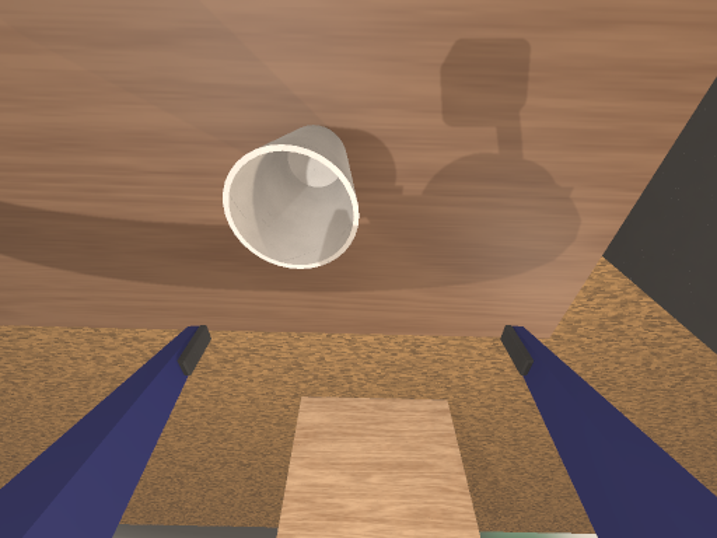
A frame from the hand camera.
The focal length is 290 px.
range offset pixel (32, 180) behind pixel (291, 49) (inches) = 2
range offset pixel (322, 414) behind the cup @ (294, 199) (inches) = 54
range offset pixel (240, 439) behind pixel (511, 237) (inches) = 69
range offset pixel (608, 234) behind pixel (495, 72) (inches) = 3
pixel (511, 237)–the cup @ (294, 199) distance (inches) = 8
